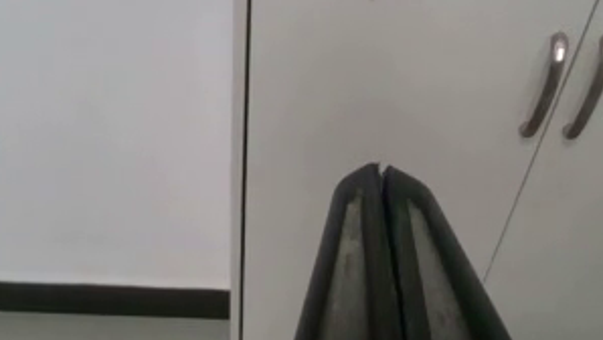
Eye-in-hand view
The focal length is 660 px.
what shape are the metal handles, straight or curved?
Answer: The handles are curved, like shallow bows.
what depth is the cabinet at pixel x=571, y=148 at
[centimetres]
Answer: 53.4 centimeters
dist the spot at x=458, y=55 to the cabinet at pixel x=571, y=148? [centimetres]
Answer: 14.3 centimeters
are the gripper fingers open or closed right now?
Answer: The gripper fingers are closed, with their tips together.
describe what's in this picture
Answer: A dark two-finger gripper points toward a pale cabinet with metal handles, with a plain white wall and a dark baseboard to the left.
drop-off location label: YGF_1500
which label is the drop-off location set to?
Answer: The drop-off location label is YGF_1500.
